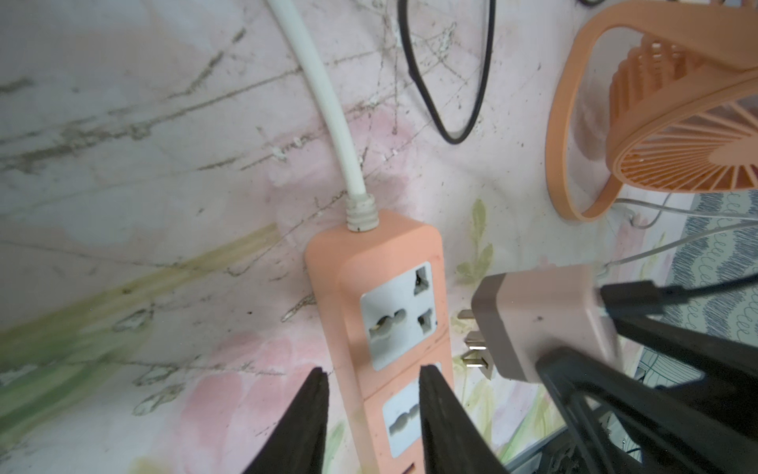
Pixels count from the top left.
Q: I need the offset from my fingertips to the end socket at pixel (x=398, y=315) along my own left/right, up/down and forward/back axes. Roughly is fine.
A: Right 1 cm, then up 1 cm, then forward 2 cm.
